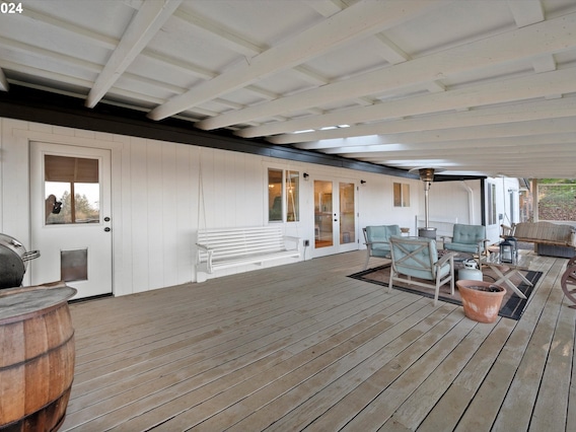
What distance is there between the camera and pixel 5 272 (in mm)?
2188

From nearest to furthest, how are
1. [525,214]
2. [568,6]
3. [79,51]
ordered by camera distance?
[568,6] → [79,51] → [525,214]

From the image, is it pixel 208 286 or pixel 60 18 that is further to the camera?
pixel 208 286

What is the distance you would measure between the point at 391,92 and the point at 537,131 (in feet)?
6.55

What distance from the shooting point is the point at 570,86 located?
2.14m

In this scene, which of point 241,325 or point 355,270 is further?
point 355,270

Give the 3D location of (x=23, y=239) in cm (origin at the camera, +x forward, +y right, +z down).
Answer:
(341, -301, 27)

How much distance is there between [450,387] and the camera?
73.6 inches

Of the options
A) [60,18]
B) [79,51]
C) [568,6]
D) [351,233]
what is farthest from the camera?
[351,233]

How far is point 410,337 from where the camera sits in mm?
2609

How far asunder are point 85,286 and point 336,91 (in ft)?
12.9

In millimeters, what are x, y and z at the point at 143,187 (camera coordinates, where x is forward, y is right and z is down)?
(4242, -2087, -421)

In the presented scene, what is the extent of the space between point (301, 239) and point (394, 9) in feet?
16.5

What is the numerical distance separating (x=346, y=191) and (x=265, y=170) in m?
2.61

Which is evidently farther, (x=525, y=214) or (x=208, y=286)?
(x=525, y=214)

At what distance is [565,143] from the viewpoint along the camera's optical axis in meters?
4.00

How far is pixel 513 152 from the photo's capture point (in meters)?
4.71

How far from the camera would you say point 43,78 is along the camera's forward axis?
3.15 metres

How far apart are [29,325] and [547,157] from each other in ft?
24.1

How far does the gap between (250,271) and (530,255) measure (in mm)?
6765

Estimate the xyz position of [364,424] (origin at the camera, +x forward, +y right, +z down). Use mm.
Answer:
(1585, 433, 1172)

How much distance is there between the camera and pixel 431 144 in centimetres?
460

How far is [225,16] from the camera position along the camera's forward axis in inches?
75.0
